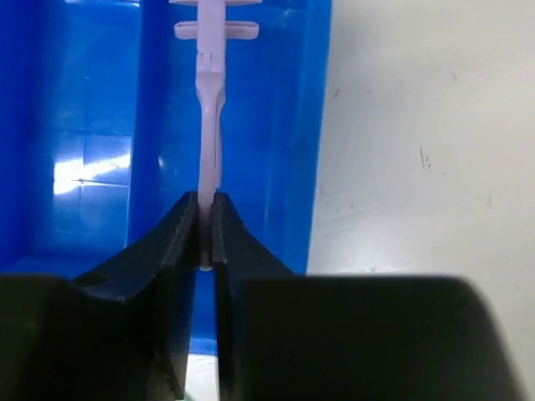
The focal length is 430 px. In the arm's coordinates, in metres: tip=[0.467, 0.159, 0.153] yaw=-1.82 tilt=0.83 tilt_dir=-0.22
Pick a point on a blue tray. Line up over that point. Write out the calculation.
Blue tray: at (33, 113)
Spot straight below the gripper: (205, 202)
Gap right in the image: about -0.122 m
Gap up in the image: about 0.037 m
Image right, in the arm's axes = (cos(yaw), sin(yaw)) = (cos(-1.82), sin(-1.82)) = (-0.247, -0.969)
Image up, in the arm's axes = (-sin(yaw), cos(yaw)) = (0.969, -0.247)
Move = gap right * image right + gap up * image up = -0.122 * (-0.247, -0.969) + 0.037 * (0.969, -0.247) = (0.066, 0.109) m
New position = tip + move = (0.467, 0.159) + (0.066, 0.109) = (0.533, 0.268) m
Length of the move = sqrt(0.066^2 + 0.109^2) = 0.127 m
Lined up before moving (within 0.02 m)? 0.127 >= 0.02, so no
